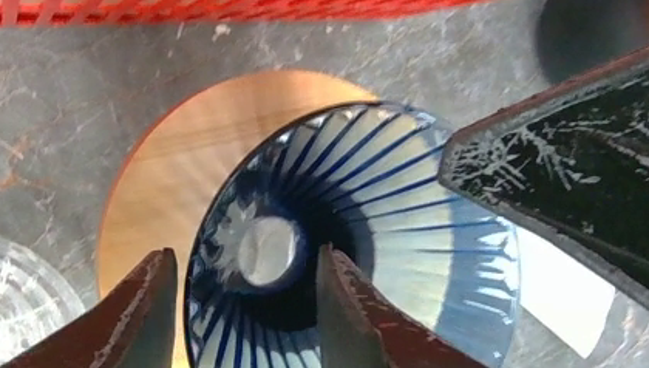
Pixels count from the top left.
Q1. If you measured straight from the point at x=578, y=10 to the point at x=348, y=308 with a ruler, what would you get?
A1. I get 377 millimeters.

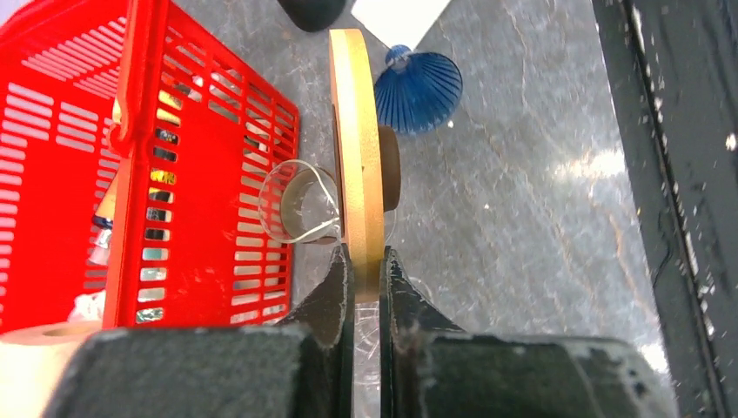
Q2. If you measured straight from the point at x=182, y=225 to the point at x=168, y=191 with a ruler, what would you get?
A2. I get 31 millimeters.

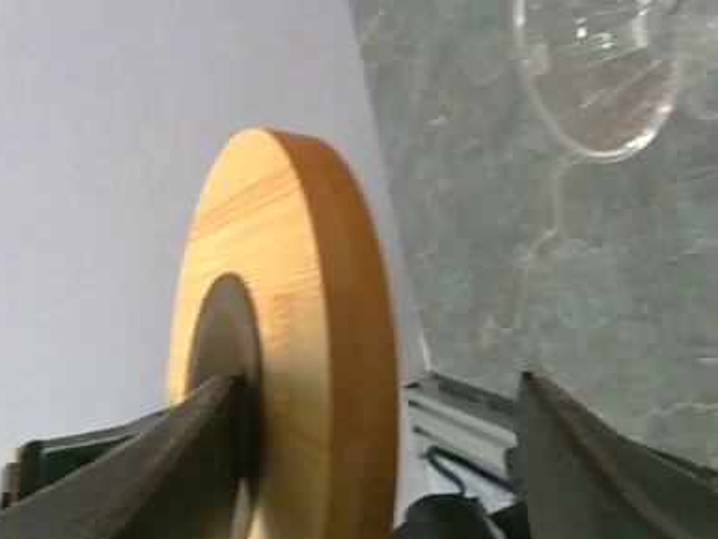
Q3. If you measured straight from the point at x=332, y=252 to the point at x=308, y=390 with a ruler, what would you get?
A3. I get 21 millimeters.

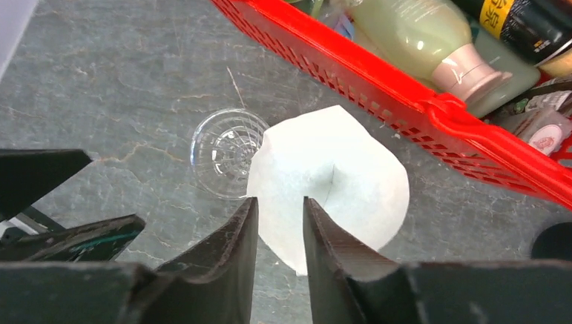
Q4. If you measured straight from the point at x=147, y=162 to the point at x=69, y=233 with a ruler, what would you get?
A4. I get 318 millimeters.

